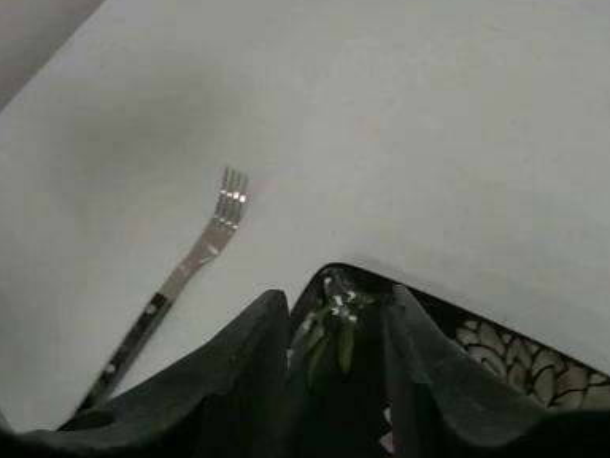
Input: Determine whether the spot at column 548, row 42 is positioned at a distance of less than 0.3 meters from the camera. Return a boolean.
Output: false
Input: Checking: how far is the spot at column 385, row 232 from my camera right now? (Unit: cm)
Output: Depth: 39.1 centimeters.
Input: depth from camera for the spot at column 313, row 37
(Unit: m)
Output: About 0.497 meters from the camera.
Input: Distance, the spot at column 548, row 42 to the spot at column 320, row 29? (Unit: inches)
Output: 7.1 inches or so.
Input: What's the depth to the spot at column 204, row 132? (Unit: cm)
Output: Somewhere near 50.0 centimeters.
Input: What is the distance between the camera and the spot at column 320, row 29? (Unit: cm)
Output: Somewhere near 49.8 centimeters.
